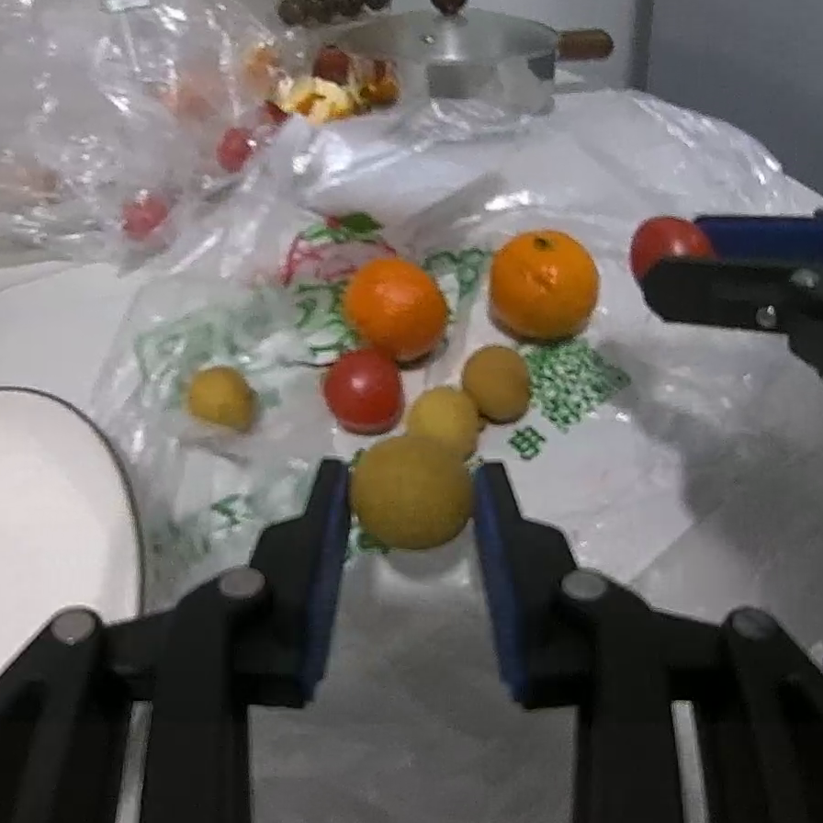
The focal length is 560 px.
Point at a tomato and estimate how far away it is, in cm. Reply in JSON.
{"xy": [362, 386], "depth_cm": 18.7}
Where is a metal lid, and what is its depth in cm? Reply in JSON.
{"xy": [448, 33], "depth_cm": 35.6}
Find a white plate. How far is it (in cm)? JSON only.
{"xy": [20, 485], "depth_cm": 17.0}
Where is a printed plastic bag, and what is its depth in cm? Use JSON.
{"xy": [66, 95], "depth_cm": 24.8}
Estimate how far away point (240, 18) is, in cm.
38.7
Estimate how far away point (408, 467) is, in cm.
11.2
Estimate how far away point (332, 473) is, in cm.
11.5
